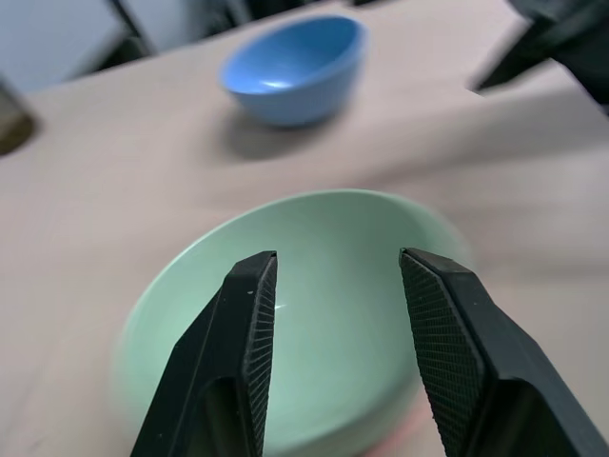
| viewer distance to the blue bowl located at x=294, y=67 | 39 cm |
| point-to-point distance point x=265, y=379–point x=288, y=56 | 38 cm |
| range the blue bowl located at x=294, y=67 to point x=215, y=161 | 13 cm |
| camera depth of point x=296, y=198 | 20 cm |
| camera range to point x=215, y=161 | 36 cm |
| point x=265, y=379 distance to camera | 7 cm |
